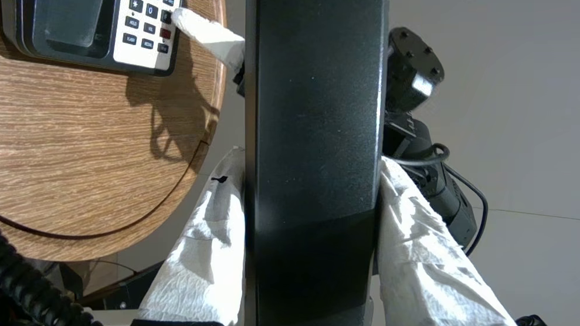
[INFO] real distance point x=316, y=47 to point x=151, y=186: 13.1 inches.
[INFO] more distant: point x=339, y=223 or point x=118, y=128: Point x=118, y=128.
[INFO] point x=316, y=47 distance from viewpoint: 4.4 inches.
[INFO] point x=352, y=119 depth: 4.6 inches.
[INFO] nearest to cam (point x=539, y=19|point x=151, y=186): Point x=151, y=186.
